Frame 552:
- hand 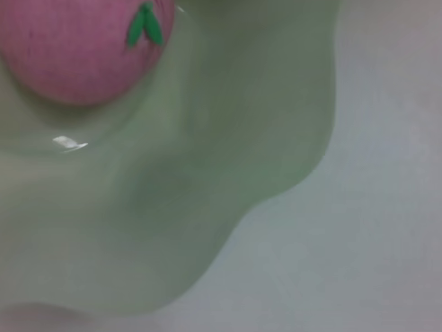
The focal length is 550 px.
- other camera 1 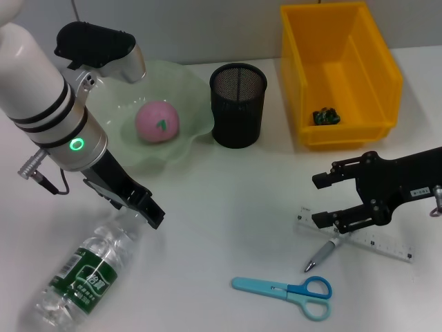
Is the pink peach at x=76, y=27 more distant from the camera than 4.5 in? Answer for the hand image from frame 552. yes
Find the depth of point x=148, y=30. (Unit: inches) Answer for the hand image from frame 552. I'd say 7.5 in.
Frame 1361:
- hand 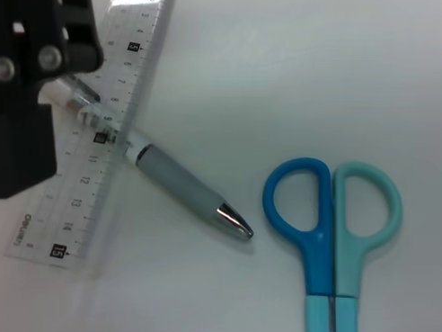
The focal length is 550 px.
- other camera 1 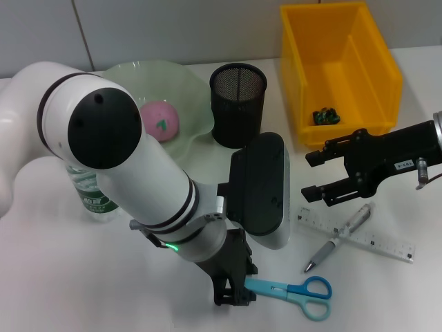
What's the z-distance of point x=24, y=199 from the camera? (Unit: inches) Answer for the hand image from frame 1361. The depth is 9.0 in.
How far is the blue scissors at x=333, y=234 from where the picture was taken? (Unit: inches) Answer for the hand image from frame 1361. It's 8.5 in away.
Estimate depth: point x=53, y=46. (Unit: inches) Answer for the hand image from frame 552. Approximately 7.0 in.
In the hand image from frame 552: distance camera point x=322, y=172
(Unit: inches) It's roughly 9.6 in from the lens.
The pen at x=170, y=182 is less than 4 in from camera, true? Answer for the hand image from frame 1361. no
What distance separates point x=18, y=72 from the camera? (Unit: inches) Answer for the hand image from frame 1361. Depth: 4.9 in.
